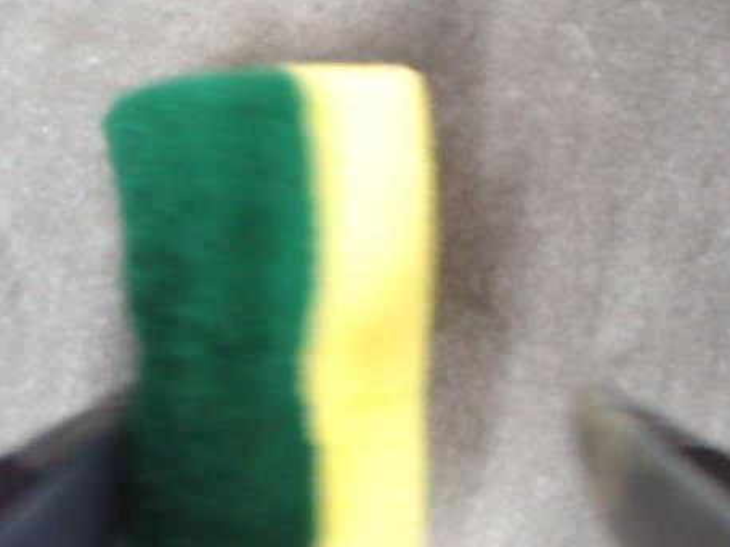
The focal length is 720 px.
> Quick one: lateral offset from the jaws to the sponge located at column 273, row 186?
Estimate: 1.7 centimetres left.
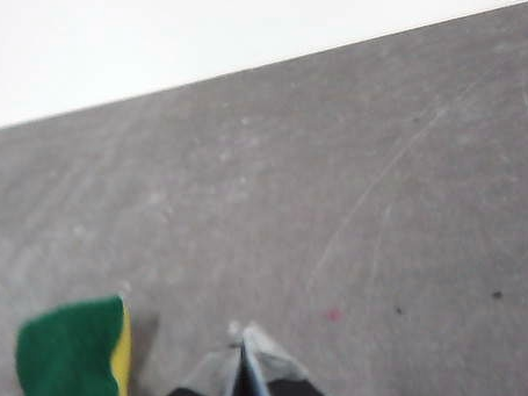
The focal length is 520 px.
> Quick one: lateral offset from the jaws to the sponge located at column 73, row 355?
Estimate: 9.2 centimetres left.
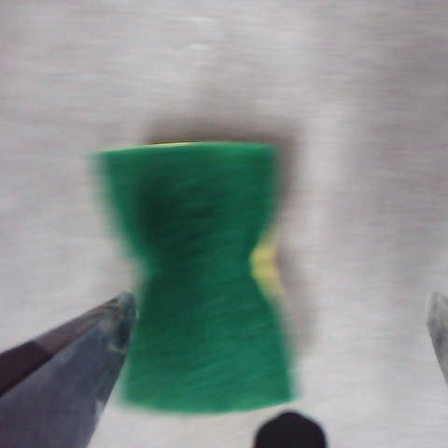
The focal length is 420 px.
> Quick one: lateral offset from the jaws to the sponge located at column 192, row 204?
Estimate: 3.3 centimetres left.
